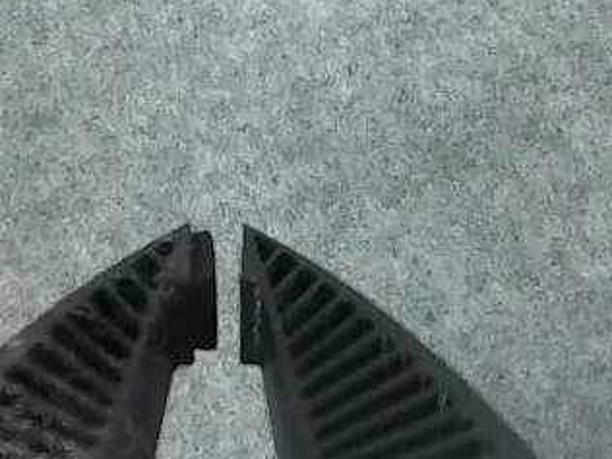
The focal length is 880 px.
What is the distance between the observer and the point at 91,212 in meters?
0.197

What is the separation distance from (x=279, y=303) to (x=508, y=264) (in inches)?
3.25

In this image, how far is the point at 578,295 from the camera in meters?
0.187

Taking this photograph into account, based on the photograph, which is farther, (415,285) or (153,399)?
(415,285)

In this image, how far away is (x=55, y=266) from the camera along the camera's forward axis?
0.195 m

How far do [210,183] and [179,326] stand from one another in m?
0.077

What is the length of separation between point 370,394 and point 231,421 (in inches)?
3.67

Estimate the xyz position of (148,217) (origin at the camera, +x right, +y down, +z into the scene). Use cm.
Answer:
(-3.5, -0.3, 19.6)

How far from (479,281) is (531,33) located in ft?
0.185

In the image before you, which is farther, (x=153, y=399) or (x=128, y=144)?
(x=128, y=144)

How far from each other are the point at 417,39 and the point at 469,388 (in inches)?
4.48

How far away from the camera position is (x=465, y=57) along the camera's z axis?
0.640 feet

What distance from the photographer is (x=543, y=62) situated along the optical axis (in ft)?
0.636

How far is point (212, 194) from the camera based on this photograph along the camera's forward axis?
195 millimetres

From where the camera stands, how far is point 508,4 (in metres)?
0.196

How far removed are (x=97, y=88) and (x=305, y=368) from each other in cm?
11.5

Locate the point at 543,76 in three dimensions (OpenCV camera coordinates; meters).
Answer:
(0.052, -0.034, 0.193)

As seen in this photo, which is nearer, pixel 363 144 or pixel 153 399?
pixel 153 399

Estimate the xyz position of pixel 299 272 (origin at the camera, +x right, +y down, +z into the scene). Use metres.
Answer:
(-0.001, 0.006, 0.123)

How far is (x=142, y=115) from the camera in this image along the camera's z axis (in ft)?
0.653

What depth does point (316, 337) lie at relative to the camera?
0.114m
